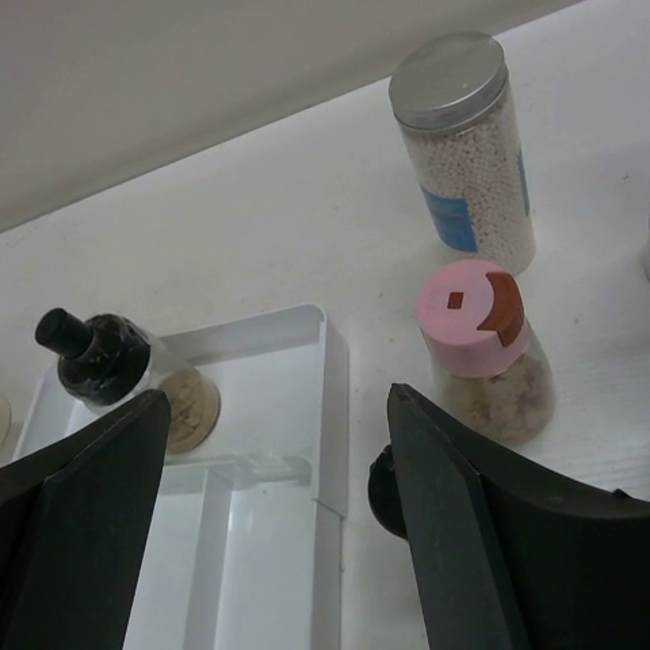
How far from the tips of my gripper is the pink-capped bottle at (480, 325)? 12.1 cm.
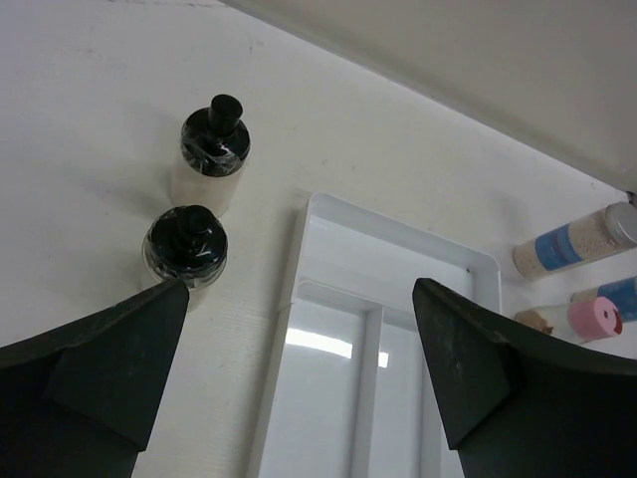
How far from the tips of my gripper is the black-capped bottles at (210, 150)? 20.4 cm.
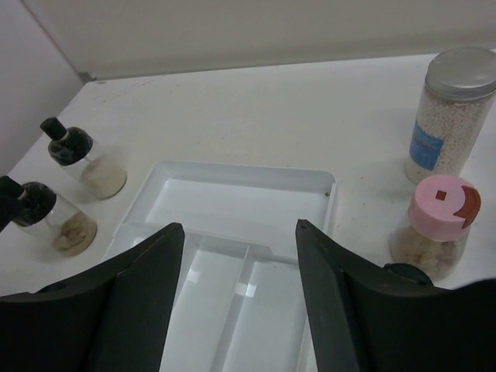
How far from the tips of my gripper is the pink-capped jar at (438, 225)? 17.8 cm.
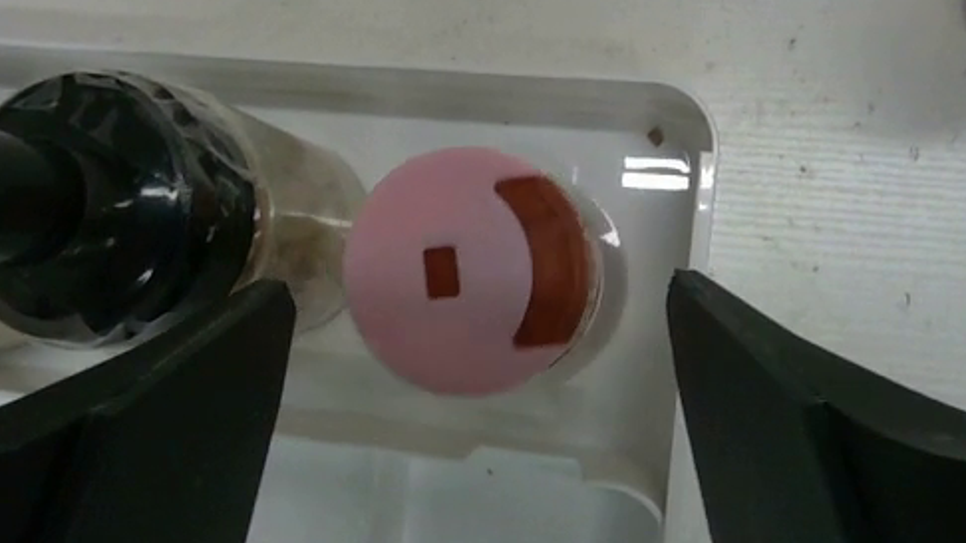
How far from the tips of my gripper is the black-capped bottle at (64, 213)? 7.6 cm.
